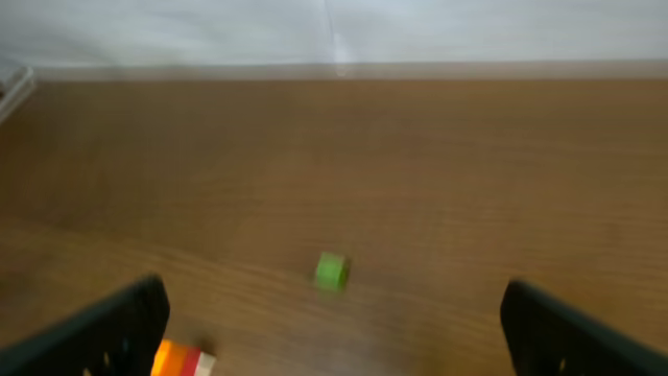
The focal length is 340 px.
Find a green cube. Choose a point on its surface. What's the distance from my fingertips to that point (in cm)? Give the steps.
Where the fingertips would meet: at (333, 296), depth ≈ 9.9 cm
Green cube: at (330, 271), depth ≈ 36.9 cm
Forward = object depth - fingertip depth = 36.9 - 9.9 = 27.0 cm
Right of the fingertips ≈ -0.2 cm
Down from the fingertips ≈ 5.5 cm
Total distance = √(forward² + right² + down²) = √(27.0² + (-0.2)² + 5.5²) = 27.6 cm
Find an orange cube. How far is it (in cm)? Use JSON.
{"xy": [170, 359], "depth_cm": 30.1}
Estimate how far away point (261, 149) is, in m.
0.526
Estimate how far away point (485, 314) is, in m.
0.328
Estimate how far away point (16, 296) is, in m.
0.451
